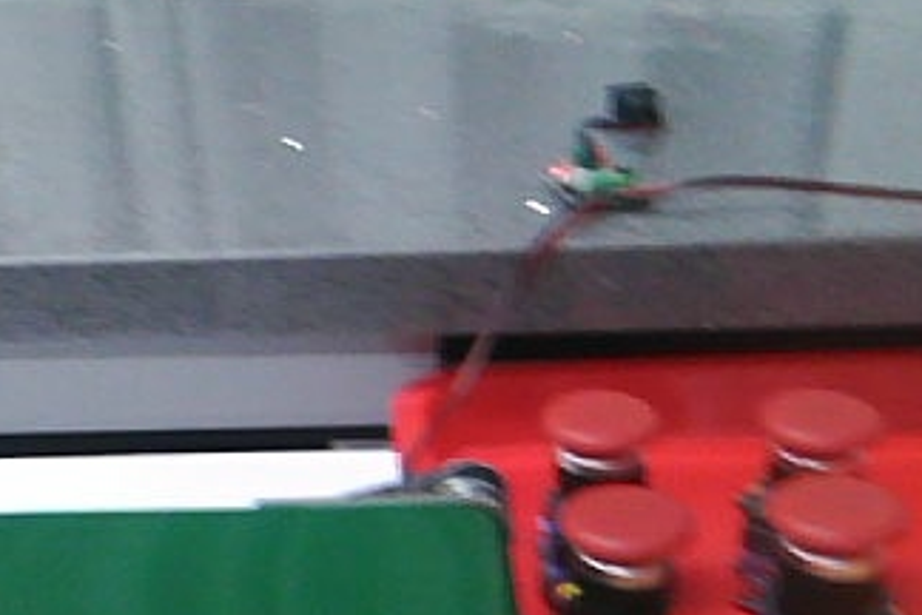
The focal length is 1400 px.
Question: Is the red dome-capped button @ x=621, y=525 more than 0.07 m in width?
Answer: no

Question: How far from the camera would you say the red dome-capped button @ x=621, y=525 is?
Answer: roughly 40.3 cm

